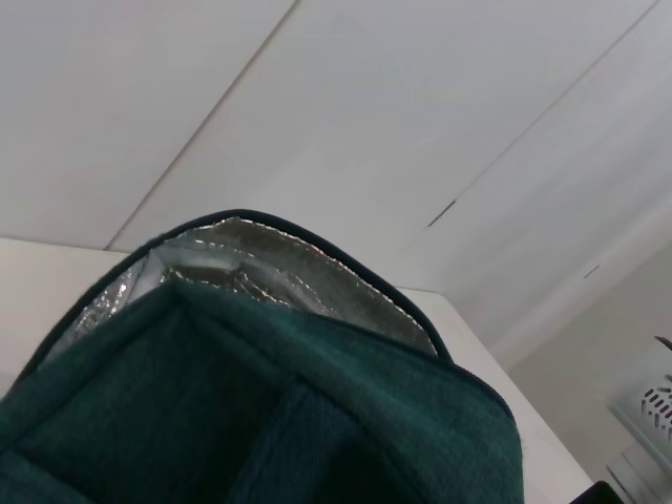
distance from camera to the point at column 103, row 138 (cm): 39.1
true distance the point at column 35, row 107 to the point at column 662, row 89 (cm): 70.1
the point at column 662, row 89 vs the point at column 465, row 81 closest: point at column 465, row 81
sensor-to-point at column 635, row 238 distance (cm): 126.8
depth of the point at column 35, row 107 (cm): 35.0
the point at column 185, row 172 camera depth (cm): 45.2
the point at column 654, row 205 depth estimate (cm): 115.4
d(the point at column 465, row 81, the point at column 103, row 138) (cm): 30.1
